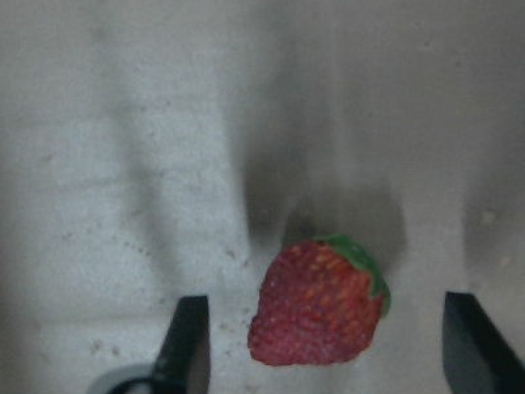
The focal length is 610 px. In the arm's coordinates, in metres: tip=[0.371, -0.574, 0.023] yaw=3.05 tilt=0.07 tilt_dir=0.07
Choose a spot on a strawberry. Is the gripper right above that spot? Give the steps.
Strawberry: pixel (325, 297)
Going straight down, the gripper lands at: (325, 328)
Gap right in the image ≈ 0.000 m
Gap up in the image ≈ 0.008 m
Image right, in the arm's axes = (cos(yaw), sin(yaw)) = (cos(3.05), sin(3.05)) = (-0.996, 0.091)
Image up, in the arm's axes = (-sin(yaw), cos(yaw)) = (-0.091, -0.996)
Move = gap right × image right + gap up × image up = 0.000 × (-0.996, 0.091) + 0.008 × (-0.091, -0.996) = (-0.001, -0.008) m
New position = tip + move = (0.371, -0.574) + (-0.001, -0.008) = (0.370, -0.582) m
Distance to move = √((-0.001)² + (-0.008)²) = 0.008 m
Lined up (within 0.02 m)? 0.008 < 0.02, so yes
